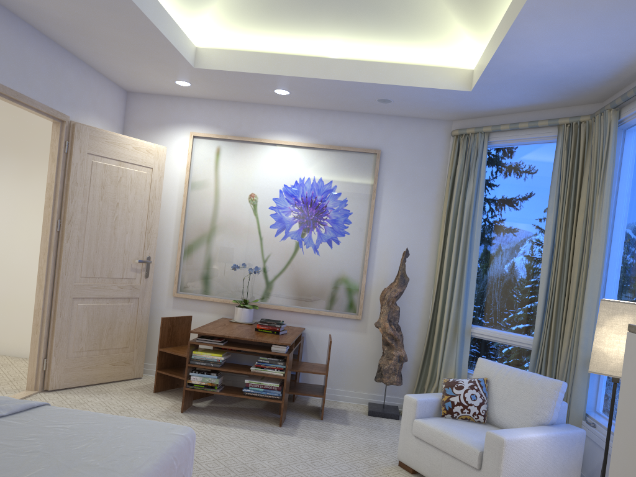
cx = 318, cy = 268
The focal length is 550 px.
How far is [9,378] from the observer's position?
14.3 ft

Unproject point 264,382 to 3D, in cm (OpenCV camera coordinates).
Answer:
(-38, 82, 394)

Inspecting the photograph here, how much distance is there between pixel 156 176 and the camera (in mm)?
4681

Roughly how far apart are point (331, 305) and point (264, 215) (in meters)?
0.99

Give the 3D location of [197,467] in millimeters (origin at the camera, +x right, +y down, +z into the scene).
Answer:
(-670, 1111, 3067)

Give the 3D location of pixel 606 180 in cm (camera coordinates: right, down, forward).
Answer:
(180, -55, 343)

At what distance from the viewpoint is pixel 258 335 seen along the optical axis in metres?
4.13

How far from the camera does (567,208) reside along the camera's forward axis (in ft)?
12.6

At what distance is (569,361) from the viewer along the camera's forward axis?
12.0 feet

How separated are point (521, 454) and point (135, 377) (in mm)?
3245

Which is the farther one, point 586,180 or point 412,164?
point 412,164

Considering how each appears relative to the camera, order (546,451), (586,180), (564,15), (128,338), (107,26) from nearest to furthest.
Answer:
(564,15)
(546,451)
(107,26)
(586,180)
(128,338)

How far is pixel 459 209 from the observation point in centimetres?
444

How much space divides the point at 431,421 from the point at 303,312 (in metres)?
1.81

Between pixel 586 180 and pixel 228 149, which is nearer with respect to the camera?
pixel 586 180

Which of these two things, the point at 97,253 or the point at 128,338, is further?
the point at 128,338

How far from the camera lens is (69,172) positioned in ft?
13.4

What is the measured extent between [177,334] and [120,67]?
2.14 meters

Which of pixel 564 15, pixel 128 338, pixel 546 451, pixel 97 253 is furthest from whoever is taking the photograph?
pixel 128 338

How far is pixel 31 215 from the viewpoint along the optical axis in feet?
16.5

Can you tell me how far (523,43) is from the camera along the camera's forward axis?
2.94 meters

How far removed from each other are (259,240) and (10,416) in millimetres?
2922

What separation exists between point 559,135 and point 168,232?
327 centimetres
